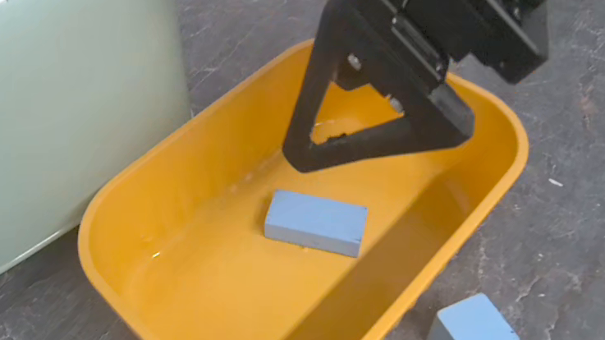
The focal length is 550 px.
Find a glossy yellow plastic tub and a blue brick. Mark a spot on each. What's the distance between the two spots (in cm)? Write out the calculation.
Glossy yellow plastic tub: at (261, 317), depth ~ 32.3 cm
Blue brick: at (310, 222), depth ~ 34.4 cm
Gap in the image plane ~ 6.1 cm
Depth gap = 34.4 - 32.3 = 2.1 cm
Total distance = sqrt(gap in the image plane**2 + depth gap**2) = sqrt(6.1**2 + 2.1**2) = 6.5 cm
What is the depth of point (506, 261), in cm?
33.9
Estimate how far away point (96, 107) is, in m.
0.322
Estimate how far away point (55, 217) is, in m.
0.343
